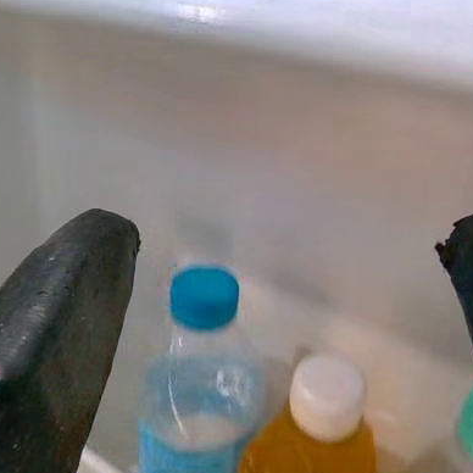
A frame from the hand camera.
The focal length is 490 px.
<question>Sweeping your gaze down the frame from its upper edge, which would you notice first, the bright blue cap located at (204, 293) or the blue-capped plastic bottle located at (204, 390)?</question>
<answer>The bright blue cap.</answer>
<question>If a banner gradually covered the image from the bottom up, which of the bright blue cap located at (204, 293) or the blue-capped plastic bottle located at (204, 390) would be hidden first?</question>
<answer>The blue-capped plastic bottle.</answer>
